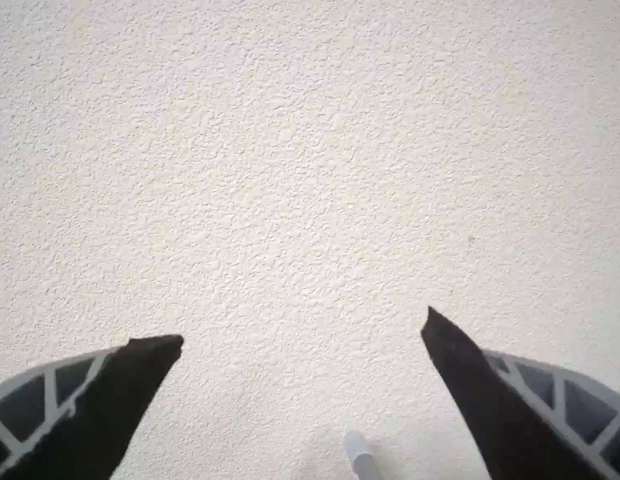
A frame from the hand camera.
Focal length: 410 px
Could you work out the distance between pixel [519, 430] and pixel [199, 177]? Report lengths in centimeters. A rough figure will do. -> 25
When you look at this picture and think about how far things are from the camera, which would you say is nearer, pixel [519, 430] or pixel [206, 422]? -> pixel [519, 430]
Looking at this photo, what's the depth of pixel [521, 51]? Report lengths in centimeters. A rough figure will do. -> 30
